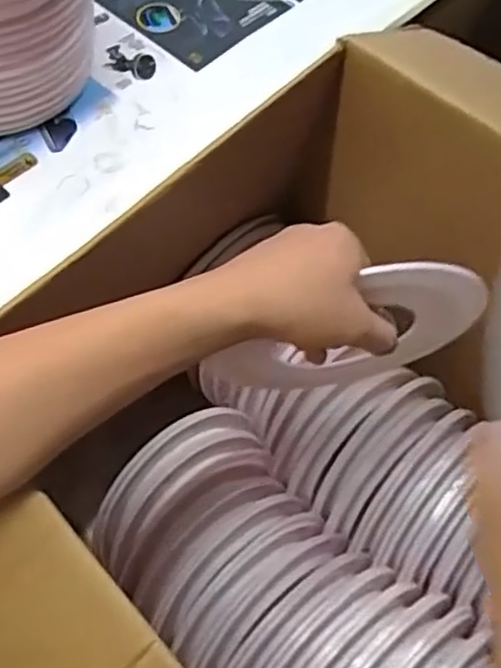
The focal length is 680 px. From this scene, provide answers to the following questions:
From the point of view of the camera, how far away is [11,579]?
397 millimetres

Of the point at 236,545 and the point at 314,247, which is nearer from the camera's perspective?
the point at 314,247

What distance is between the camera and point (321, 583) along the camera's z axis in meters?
0.616

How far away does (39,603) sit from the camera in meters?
0.392

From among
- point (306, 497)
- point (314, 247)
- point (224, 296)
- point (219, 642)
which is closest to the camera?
point (224, 296)

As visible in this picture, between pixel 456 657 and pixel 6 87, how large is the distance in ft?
1.822

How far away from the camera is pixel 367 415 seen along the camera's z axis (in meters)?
0.676

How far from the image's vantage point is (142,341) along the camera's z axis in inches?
14.57

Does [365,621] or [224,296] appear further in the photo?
[365,621]

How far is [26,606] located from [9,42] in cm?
37.9

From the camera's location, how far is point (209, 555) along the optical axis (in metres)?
0.613

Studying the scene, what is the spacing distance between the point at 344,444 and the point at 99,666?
13.44 inches

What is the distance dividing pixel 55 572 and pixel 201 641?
24.5cm

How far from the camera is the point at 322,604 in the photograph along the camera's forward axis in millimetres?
609

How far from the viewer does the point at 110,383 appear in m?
0.374

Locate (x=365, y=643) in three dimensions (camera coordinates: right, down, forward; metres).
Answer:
(0.081, 0.235, 0.600)

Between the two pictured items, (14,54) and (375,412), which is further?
(375,412)

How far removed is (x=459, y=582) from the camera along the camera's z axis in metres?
0.646

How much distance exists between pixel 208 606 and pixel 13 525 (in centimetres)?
25.3

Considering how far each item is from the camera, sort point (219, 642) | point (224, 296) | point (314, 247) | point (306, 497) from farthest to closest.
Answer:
point (306, 497)
point (219, 642)
point (314, 247)
point (224, 296)

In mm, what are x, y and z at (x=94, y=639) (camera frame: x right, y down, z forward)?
(-87, 161, 379)

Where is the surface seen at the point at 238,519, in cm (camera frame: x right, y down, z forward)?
(-1.6, 15.5, 62.2)

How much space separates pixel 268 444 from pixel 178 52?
15.19 inches
